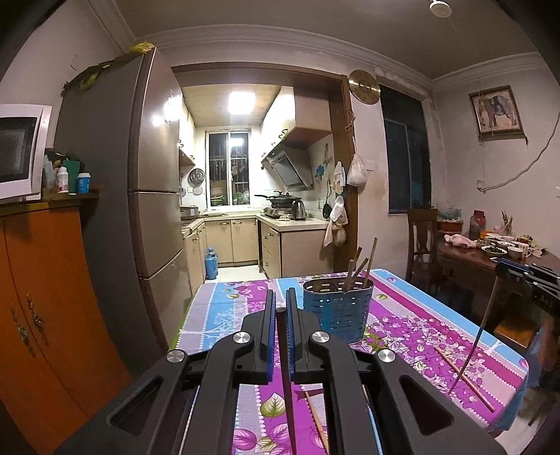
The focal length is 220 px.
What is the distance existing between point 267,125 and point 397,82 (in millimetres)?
1871

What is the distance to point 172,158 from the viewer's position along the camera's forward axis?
104.8 centimetres

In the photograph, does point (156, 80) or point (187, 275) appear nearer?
point (156, 80)

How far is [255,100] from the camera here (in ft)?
7.768

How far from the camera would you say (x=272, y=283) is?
2.576ft

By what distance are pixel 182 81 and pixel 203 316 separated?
1.781m

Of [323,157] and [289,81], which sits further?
[323,157]

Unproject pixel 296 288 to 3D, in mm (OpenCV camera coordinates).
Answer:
(62, 174, 735)

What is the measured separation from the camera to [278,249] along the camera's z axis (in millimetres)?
1921

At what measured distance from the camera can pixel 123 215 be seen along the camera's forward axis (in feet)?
2.252

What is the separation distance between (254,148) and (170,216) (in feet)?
9.365

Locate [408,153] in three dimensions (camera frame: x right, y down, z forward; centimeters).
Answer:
(135.0, -88.9, 182.1)

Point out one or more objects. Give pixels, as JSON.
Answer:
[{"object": "dark chopstick", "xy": [285, 368]}]

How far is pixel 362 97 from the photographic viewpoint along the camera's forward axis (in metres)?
1.489

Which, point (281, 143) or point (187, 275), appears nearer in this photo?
point (187, 275)

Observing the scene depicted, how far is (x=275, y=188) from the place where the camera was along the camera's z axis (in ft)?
11.677

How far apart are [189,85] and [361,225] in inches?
74.45

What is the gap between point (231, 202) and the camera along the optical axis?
3.621 meters
